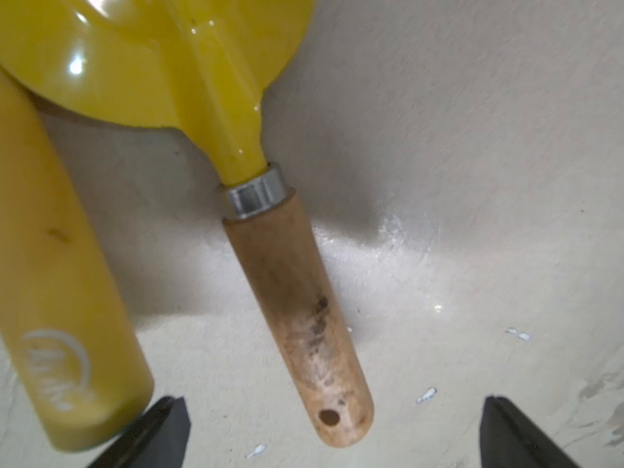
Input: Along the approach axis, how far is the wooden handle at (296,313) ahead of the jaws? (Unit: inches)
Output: 0.4 inches.
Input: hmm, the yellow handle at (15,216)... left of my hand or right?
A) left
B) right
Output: A
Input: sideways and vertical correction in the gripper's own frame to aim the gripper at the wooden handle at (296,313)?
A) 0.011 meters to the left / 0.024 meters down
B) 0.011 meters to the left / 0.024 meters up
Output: B
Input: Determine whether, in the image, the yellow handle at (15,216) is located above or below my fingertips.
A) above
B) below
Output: A
